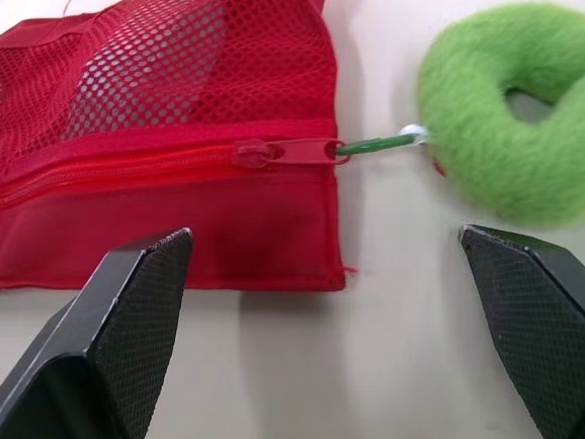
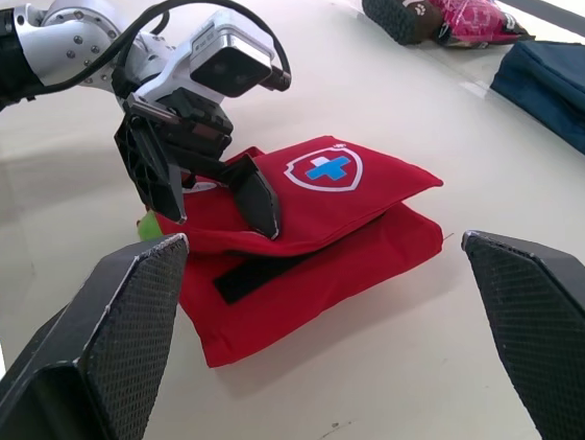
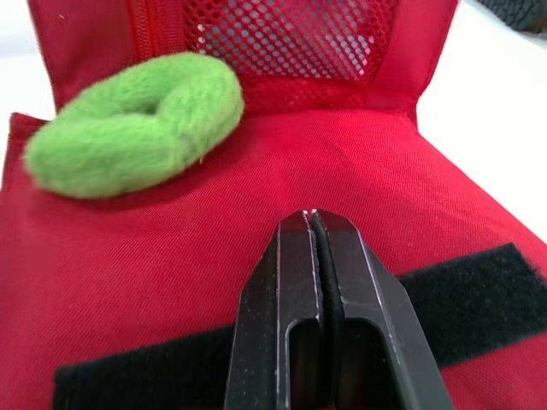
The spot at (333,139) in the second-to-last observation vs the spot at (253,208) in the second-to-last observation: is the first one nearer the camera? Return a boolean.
False
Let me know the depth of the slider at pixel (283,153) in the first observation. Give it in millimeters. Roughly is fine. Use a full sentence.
In camera coordinates, the slider at pixel (283,153) in the first observation has a depth of 107 mm.
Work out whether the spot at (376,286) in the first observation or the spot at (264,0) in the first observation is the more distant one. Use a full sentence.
Ranking the spot at (376,286) in the first observation and the spot at (264,0) in the first observation by depth, the farther comes out as the spot at (264,0) in the first observation.
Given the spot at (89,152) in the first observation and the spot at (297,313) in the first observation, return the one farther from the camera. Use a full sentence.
Of the pair the spot at (89,152) in the first observation and the spot at (297,313) in the first observation, the one farther out is the spot at (89,152) in the first observation.
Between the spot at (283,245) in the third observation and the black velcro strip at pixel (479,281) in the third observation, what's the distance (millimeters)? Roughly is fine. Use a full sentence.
The distance separating the spot at (283,245) in the third observation and the black velcro strip at pixel (479,281) in the third observation is roughly 57 mm.
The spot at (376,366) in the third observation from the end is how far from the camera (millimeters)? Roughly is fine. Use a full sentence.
The distance from the camera to the spot at (376,366) in the third observation from the end is 93 mm.
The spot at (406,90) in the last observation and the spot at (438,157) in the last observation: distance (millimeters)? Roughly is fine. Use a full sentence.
The spot at (438,157) in the last observation lies at a distance from the spot at (406,90) in the last observation of about 40 mm.
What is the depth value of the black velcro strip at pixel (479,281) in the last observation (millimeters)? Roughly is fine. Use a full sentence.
The camera sees the black velcro strip at pixel (479,281) in the last observation at a depth of 89 mm.
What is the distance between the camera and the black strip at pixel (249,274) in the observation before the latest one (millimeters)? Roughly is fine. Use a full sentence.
The black strip at pixel (249,274) in the observation before the latest one sits 263 mm from the camera.
